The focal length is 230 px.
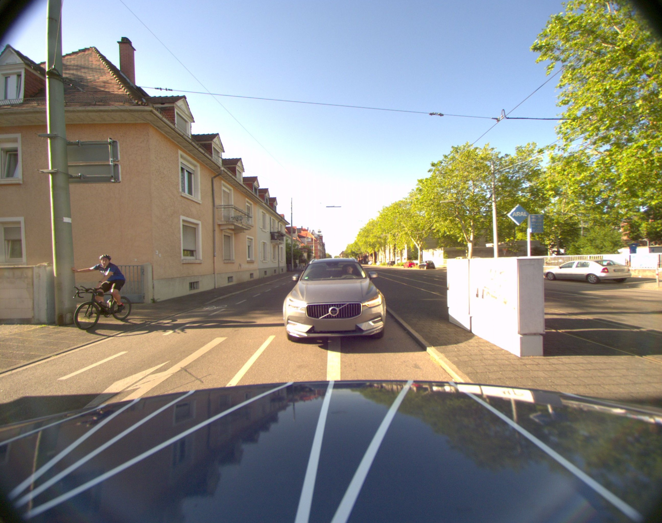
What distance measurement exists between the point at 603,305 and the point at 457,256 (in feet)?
130

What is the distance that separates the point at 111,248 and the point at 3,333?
173 inches

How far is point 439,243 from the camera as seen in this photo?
2557 inches

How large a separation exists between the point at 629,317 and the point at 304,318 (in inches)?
318

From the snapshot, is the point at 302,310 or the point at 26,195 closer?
the point at 302,310

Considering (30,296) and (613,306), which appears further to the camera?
(613,306)

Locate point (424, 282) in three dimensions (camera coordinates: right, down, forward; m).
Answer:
(6.01, 1.22, 15.15)

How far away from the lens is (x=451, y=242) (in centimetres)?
6810

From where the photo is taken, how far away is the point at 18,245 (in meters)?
9.70

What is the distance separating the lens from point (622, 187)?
13157mm

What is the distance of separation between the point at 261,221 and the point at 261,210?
1.18 meters

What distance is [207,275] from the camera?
43.5ft

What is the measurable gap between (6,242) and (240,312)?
34.2ft

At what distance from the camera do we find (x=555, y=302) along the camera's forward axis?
7765mm

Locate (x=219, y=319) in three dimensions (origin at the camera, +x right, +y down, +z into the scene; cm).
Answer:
(-355, 174, 729)

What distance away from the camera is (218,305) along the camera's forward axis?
32.4 ft

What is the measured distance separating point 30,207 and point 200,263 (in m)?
6.24

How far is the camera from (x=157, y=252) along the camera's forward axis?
31.6 feet

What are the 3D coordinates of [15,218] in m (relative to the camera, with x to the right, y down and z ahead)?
(-12.56, -1.80, 9.22)

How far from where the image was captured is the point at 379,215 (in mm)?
60771

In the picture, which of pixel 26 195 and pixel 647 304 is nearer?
pixel 647 304

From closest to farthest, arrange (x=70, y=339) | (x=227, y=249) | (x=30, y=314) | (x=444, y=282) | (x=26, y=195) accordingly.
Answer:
(x=70, y=339)
(x=30, y=314)
(x=26, y=195)
(x=444, y=282)
(x=227, y=249)

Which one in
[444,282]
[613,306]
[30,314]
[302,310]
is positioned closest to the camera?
[302,310]
